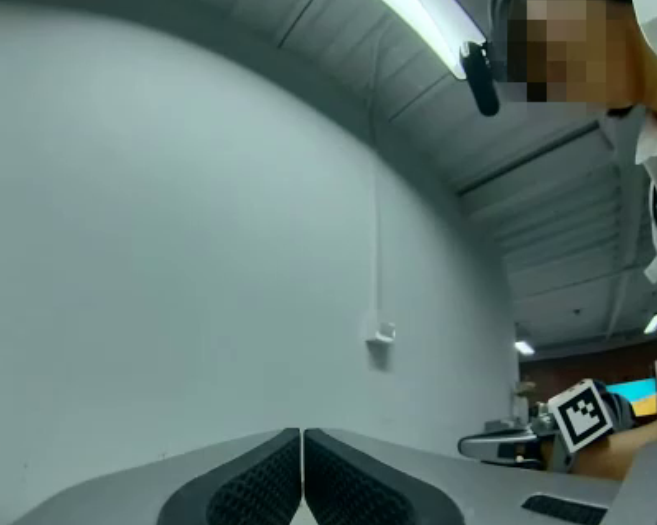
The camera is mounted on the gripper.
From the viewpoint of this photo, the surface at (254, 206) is 61.3 centimetres away.
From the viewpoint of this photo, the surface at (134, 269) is 38.2 centimetres away.
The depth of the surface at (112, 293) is 34.2 centimetres.
